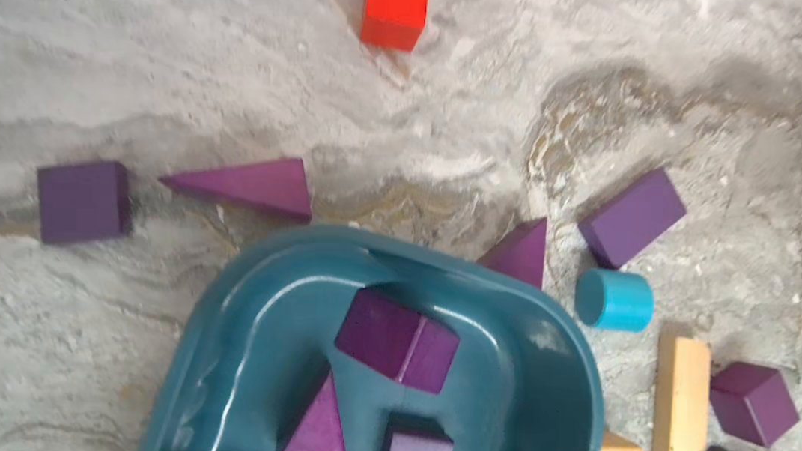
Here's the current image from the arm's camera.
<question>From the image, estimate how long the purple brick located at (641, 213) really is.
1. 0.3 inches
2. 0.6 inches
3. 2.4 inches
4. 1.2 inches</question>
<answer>3. 2.4 inches</answer>
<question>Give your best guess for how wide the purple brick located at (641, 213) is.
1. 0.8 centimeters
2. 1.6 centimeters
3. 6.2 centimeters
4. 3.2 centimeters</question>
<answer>4. 3.2 centimeters</answer>
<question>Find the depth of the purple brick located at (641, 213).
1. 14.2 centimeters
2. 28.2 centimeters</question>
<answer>2. 28.2 centimeters</answer>
